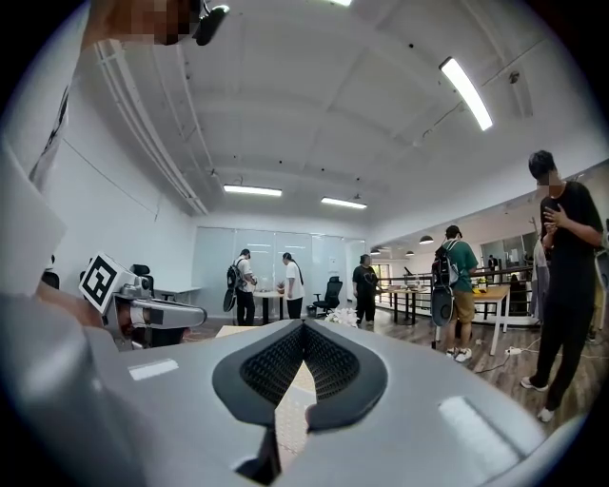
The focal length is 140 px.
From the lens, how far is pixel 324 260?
13.512 ft

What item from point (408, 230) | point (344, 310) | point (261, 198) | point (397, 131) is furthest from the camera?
point (261, 198)

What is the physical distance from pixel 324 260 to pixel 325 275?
44.1 cm

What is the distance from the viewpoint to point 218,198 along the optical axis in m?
3.54

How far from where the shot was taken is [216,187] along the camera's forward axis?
3.40 meters

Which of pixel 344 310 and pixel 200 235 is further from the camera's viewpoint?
pixel 200 235

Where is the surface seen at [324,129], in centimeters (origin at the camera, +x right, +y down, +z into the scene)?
(38.5, -217.4, 226.2)

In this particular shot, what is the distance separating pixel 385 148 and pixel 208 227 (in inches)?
183.80

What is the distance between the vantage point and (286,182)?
11.719ft

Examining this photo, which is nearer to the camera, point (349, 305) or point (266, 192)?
point (266, 192)

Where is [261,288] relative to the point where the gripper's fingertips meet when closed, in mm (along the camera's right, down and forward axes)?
(-1086, 1042, 3368)

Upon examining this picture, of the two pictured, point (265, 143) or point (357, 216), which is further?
point (357, 216)

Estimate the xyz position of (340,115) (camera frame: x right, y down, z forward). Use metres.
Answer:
(0.619, -2.255, 1.954)

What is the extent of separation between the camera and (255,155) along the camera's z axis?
109.14 inches

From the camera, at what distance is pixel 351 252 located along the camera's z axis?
4.43 m

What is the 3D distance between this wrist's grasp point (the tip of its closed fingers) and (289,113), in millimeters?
2943

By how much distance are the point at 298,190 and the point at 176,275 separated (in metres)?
3.76

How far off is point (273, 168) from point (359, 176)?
223.0 cm

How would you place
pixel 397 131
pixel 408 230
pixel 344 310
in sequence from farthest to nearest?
pixel 408 230, pixel 397 131, pixel 344 310

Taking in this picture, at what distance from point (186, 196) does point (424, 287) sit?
17.655 ft

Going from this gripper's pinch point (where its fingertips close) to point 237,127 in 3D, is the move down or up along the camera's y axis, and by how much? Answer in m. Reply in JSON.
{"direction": "up", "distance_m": 2.231}

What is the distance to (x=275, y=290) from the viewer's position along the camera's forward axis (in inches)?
140.43

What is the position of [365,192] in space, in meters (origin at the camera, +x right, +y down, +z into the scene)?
(1.783, -1.536, 3.853)

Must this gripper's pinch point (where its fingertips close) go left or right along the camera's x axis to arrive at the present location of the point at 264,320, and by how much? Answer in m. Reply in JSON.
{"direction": "left", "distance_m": 0.896}

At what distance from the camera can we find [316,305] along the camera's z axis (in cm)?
340.1

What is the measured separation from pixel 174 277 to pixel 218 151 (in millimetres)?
2896

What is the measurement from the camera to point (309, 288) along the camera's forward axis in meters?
3.82
